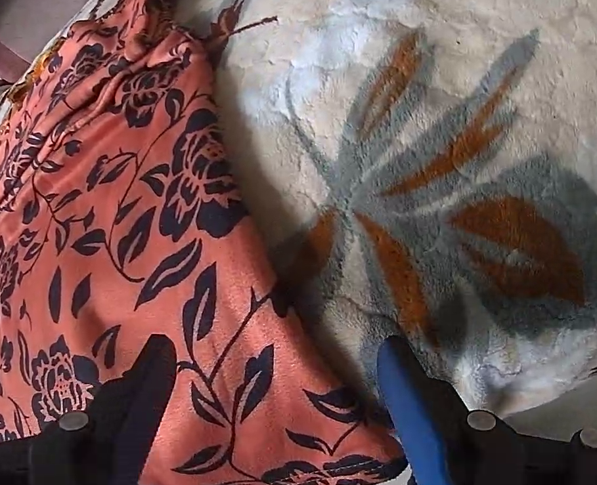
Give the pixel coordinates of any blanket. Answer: x=494, y=98
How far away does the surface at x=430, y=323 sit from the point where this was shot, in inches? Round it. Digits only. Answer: 5
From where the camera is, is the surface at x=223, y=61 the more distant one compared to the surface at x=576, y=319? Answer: yes
